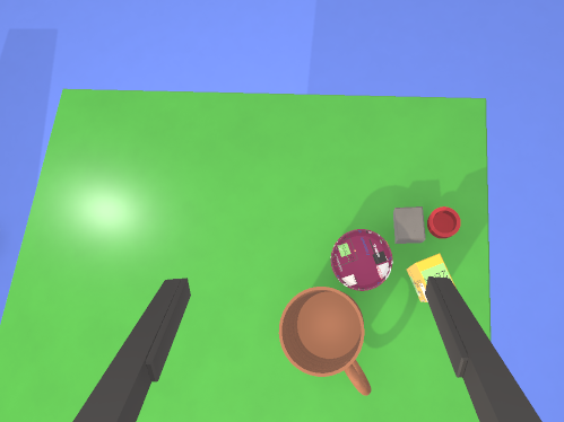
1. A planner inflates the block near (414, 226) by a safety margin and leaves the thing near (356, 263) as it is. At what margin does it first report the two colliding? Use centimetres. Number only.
0.9
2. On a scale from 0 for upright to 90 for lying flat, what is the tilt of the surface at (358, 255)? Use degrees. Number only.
90
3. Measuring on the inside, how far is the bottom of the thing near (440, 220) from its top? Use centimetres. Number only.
1.4
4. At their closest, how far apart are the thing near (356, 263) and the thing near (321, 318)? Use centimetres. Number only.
0.8
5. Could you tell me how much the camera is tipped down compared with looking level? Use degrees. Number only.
73
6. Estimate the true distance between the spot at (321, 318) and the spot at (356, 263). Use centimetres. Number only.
7.8
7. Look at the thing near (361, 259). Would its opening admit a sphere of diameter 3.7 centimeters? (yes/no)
Yes.
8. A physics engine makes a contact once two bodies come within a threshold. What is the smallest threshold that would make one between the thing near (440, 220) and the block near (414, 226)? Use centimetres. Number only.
0.8
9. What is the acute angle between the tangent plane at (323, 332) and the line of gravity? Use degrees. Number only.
90
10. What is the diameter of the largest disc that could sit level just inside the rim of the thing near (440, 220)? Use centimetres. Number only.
2.8
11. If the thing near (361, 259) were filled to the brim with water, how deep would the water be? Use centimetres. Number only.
0.9
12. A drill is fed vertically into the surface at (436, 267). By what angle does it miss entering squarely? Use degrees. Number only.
0
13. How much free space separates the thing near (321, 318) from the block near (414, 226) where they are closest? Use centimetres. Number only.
8.5
